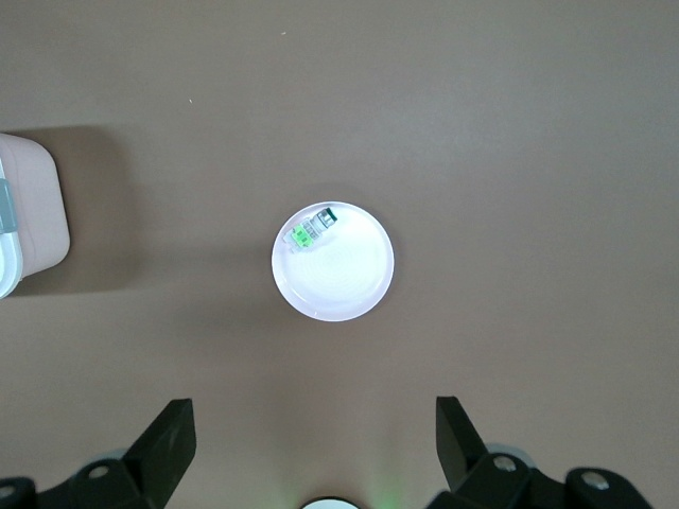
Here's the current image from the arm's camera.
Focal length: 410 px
How far from the camera would you say pixel 289,454 is? No need to be exact. Write numbers in words. Answer: Seventy centimetres
Which of these is closer to the viewer: pixel 511,485 or pixel 46,199? Answer: Pixel 511,485
How far is it from pixel 465,399 over to pixel 289,454? No need to be exact. Write numbers in words. Answer: Thirty-one centimetres
Quick one: pixel 640,130 or pixel 173,365, which is farther out from the camera? Answer: Pixel 173,365
How far does the camera sit from pixel 465,399? No need to be exact. Write numbers in words. Answer: Sixty-seven centimetres
